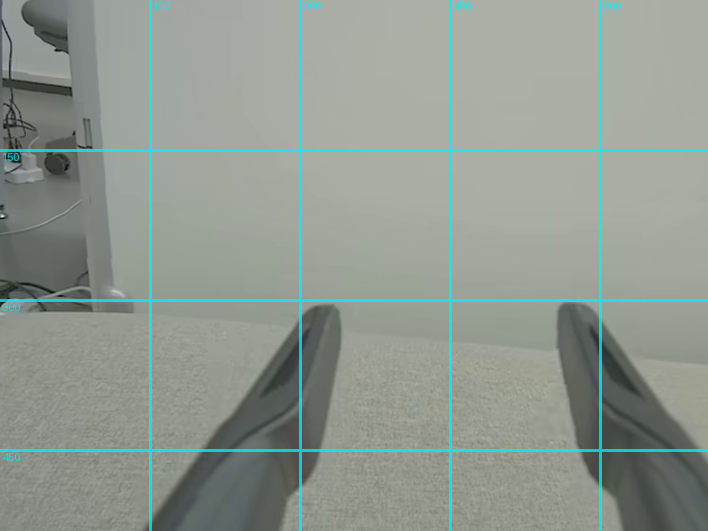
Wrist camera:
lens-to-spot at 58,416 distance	0.356 m
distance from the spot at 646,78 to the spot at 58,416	0.629 m
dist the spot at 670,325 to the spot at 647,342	0.038 m
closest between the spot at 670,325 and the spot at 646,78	The spot at 646,78
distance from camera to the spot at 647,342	0.722 m
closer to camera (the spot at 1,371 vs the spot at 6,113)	The spot at 1,371
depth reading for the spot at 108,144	0.674 m
